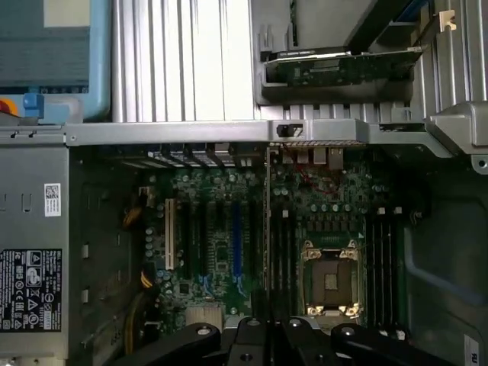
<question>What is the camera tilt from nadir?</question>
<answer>7 degrees</answer>
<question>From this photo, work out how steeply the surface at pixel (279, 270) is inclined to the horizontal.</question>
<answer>0 degrees</answer>
